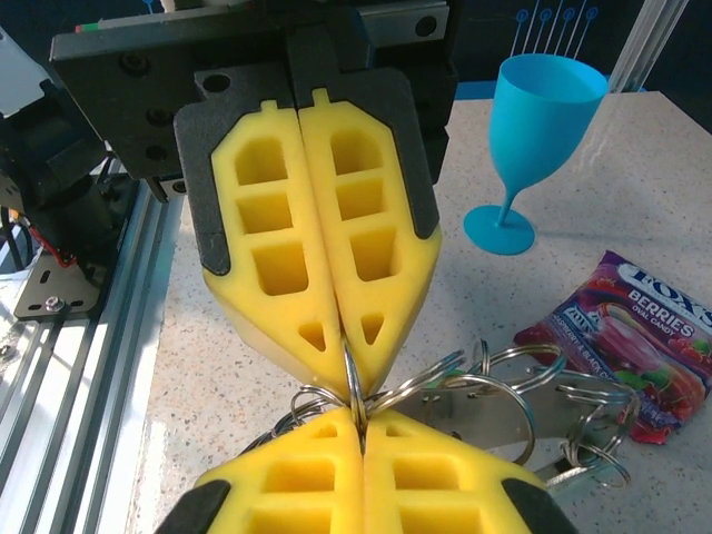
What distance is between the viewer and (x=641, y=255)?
0.444 m

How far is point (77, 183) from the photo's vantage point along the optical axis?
1.257ft

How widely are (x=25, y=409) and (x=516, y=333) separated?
397mm

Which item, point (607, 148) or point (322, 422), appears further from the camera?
point (607, 148)

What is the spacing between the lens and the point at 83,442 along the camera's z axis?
313 mm

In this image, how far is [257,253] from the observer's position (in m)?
0.088

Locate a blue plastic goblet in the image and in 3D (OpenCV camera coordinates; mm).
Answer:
(540, 121), at (138, -114, 328)

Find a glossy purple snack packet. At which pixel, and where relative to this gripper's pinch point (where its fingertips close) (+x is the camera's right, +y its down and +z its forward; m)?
(639, 334), offset (0.226, 0.016, 0.255)

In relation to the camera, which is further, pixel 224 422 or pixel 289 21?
pixel 224 422

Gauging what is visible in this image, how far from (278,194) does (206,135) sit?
0.068 feet

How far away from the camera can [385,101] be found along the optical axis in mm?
99

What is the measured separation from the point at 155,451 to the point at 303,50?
0.999 feet

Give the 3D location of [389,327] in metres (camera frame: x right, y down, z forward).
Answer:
(0.007, 0.012, 0.090)

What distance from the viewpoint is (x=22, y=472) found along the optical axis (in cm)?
29.7

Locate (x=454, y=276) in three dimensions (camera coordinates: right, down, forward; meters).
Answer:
(0.093, 0.005, 0.421)

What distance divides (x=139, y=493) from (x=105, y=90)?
0.926 ft

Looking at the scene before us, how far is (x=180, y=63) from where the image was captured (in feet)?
0.330

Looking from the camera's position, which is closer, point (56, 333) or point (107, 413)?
point (107, 413)

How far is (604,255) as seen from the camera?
0.417m
